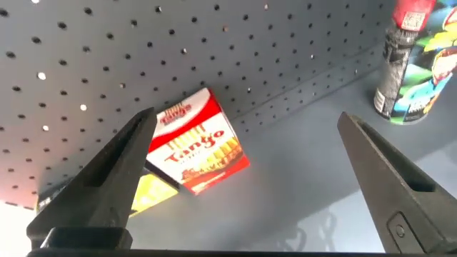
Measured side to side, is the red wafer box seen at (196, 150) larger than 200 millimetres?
No
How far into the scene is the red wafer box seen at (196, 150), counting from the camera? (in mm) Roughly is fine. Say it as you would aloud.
Two hundred eighty-four millimetres
